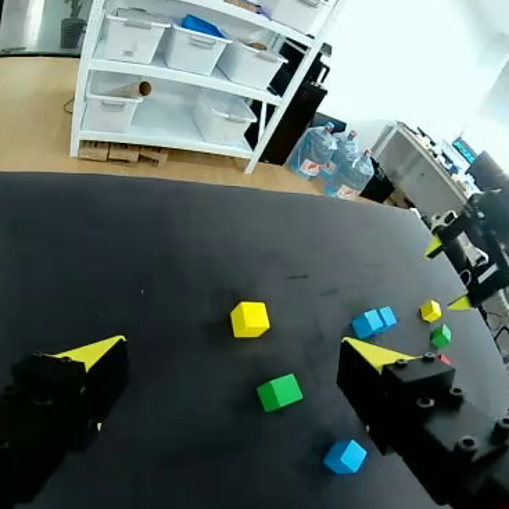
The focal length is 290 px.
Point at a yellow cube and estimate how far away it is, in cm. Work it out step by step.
Pixel: (251, 315)
Edges: (231, 322), (268, 316)
Size in pixels = sqrt((268 - 231)^2 + (322 - 316)^2) = 37 px
True size: about 4.0 cm
Distance from the camera = focal length * true size / size in pixels = 290 * 4.0 / 37 = 31.4 cm
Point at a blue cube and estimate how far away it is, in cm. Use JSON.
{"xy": [347, 456], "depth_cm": 22.2}
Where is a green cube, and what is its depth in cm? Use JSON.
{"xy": [282, 391], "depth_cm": 25.4}
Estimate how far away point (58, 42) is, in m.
2.041
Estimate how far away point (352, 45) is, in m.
1.827
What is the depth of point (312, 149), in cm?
203.0
